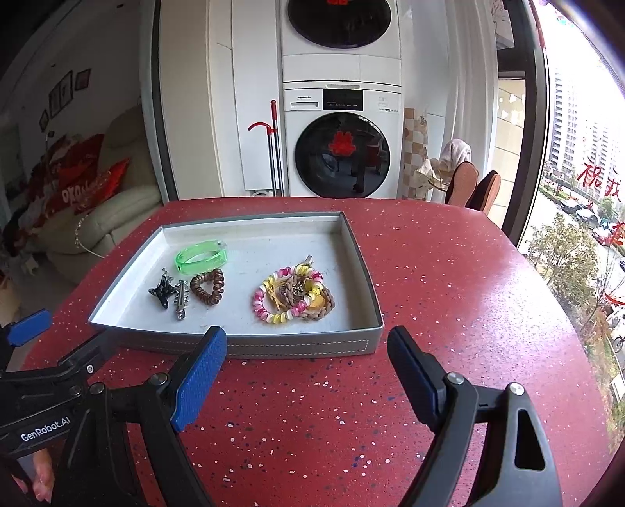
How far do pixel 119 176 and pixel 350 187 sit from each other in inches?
54.43

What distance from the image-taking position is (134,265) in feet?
0.87

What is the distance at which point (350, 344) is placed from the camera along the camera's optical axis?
179mm

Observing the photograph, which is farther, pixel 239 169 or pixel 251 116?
pixel 239 169

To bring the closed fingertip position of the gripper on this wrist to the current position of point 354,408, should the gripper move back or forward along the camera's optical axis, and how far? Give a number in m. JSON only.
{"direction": "forward", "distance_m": 0.025}

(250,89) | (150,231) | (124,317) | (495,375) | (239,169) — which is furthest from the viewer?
(239,169)

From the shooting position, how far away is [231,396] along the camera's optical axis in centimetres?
16.3

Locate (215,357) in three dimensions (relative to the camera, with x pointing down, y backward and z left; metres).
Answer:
(0.041, -0.096, 0.040)

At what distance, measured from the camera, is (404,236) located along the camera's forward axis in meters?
0.35

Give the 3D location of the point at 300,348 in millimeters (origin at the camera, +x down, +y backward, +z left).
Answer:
(64, -180, 5)

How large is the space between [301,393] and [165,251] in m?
0.30

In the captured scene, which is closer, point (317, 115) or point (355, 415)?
point (355, 415)

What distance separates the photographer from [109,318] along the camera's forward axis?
0.670ft

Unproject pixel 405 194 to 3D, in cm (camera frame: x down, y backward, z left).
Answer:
(-41.7, -127.4, -57.8)

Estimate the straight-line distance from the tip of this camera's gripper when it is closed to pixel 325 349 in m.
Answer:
0.06

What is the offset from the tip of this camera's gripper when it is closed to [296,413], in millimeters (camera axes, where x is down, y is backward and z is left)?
(72, -24, 8)

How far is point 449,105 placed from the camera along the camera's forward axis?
0.87 meters

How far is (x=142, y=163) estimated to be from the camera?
1092 mm

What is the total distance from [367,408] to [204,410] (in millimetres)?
125

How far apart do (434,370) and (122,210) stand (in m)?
1.17

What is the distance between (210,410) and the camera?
0.15 meters

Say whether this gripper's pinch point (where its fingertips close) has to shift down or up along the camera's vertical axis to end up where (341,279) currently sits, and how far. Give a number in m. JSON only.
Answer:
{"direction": "up", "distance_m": 0.022}

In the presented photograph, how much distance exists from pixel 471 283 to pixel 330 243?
20.0 cm

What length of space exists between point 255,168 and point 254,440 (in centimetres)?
132.9

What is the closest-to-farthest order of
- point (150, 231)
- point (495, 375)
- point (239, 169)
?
point (495, 375) < point (150, 231) < point (239, 169)

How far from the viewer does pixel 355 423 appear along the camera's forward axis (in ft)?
0.47

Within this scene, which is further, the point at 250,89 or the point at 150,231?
the point at 250,89
